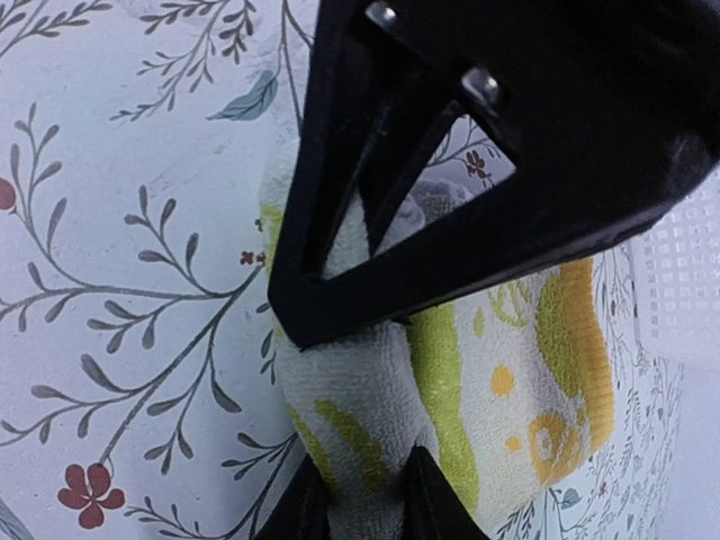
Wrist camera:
**If the white perforated plastic basket at pixel (676, 258) were picked up and set down at the bright yellow-green terry towel at pixel (493, 381), which way would it have moved across the image: left or right?**
left

**To bring the white perforated plastic basket at pixel (676, 258) over to the bright yellow-green terry towel at pixel (493, 381), does the robot need to move it down or up in the image?**
down

**Would you say the bright yellow-green terry towel at pixel (493, 381) is closer to the viewer than the white perforated plastic basket at pixel (676, 258), or farther from the viewer?**
closer

